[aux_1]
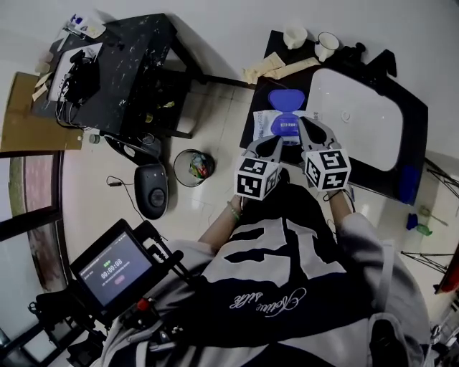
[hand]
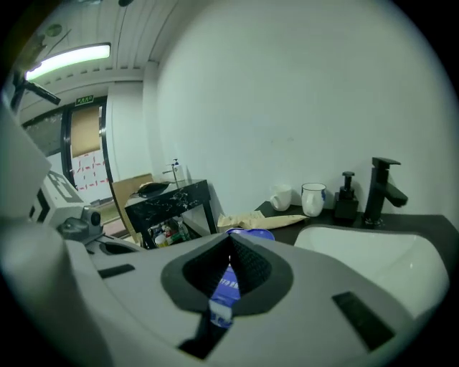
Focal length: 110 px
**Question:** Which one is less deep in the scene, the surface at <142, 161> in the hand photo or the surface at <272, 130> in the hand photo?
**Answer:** The surface at <272, 130> in the hand photo.

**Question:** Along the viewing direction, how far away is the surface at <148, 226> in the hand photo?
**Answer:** 45.3cm.

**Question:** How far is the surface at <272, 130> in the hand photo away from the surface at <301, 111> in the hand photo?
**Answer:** 12.0cm.

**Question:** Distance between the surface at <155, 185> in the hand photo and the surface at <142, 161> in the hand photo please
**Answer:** 114.2cm.

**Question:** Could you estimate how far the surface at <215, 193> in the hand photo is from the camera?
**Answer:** 71.4cm.

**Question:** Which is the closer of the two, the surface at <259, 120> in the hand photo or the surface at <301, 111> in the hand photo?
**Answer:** The surface at <301, 111> in the hand photo.

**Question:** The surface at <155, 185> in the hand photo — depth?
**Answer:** 68.0cm.

